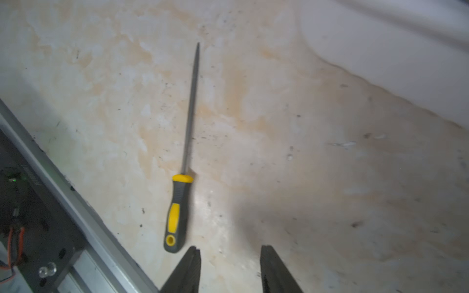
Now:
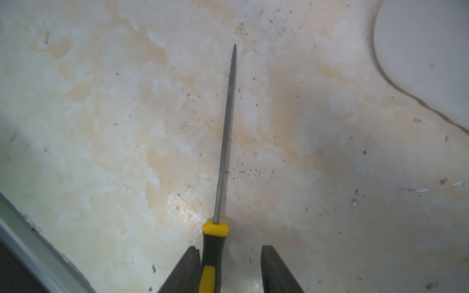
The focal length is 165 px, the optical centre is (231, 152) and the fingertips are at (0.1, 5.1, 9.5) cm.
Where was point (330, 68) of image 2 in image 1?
[270, 51]
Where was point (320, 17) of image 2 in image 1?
[262, 13]
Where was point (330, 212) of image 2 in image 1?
[270, 165]
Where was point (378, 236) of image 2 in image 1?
[310, 183]
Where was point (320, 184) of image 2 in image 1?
[263, 144]
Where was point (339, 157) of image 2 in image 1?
[277, 121]
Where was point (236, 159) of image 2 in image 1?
[199, 128]
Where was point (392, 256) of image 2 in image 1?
[322, 200]
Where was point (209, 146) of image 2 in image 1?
[181, 120]
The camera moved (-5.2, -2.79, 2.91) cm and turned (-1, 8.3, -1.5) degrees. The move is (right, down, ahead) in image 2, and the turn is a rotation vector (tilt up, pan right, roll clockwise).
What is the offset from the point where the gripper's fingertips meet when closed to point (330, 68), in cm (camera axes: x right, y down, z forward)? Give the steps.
Match in image 1: (270, 51)
Lens distortion: small
With the camera's turn undone = (270, 51) rotated by (1, -8.3, 1.5) degrees = (248, 50)
Disparity in x = 248 - 330 = -82 px
Pixels from centre = 248 - 231 = 17 px
Depth = (focal length * move right - pixels from centre * move ahead) / disparity = (165 * (-5.2) - 17 * 2.91) / (-82) = (-858 - 49.47) / (-82) = -907.47 / (-82) = 11.1 cm
Right of the camera ~ 6.7 cm
Down from the camera ~ -5.3 cm
Offset = (right, down, depth) - fingertips = (6.7, -5.3, 11.1) - (0.1, 5.1, 9.5) = (6.6, -10.4, 1.6) cm
Between the fingers? no
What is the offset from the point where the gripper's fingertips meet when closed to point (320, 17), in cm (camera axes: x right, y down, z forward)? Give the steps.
Match in image 1: (262, 13)
Lens distortion: small
With the camera's turn undone = (262, 13) rotated by (1, -8.3, 1.5) degrees = (242, 11)
Disparity in x = 242 - 320 = -78 px
Pixels from centre = 242 - 231 = 11 px
Depth = (focal length * move right - pixels from centre * move ahead) / disparity = (165 * (-5.2) - 11 * 2.91) / (-78) = (-858 - 32.01) / (-78) = -890.01 / (-78) = 11.4 cm
Right of the camera ~ 6.2 cm
Down from the camera ~ -8.8 cm
Offset = (right, down, depth) - fingertips = (6.2, -8.8, 11.4) - (0.1, 5.1, 9.5) = (6.1, -13.9, 1.9) cm
Between the fingers? no
